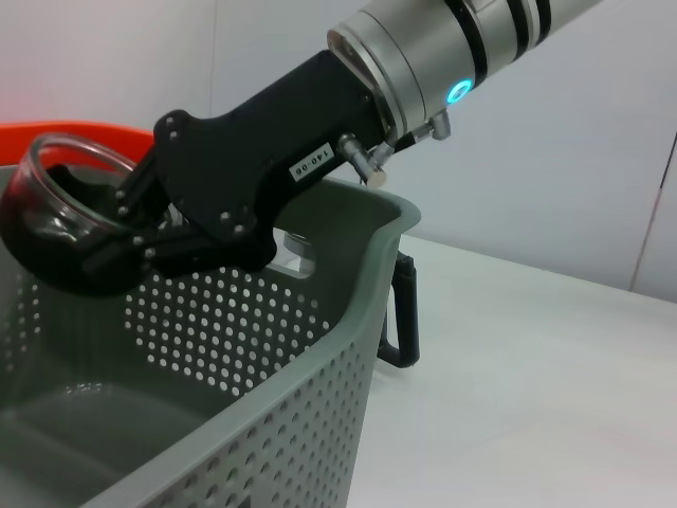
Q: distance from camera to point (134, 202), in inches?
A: 11.7 inches
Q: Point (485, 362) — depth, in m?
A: 0.582 metres
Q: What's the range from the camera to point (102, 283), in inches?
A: 11.6 inches
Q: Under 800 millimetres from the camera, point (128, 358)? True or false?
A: true
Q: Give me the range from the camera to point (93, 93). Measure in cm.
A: 45.4 centimetres
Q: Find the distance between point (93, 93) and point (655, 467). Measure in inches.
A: 18.8 inches
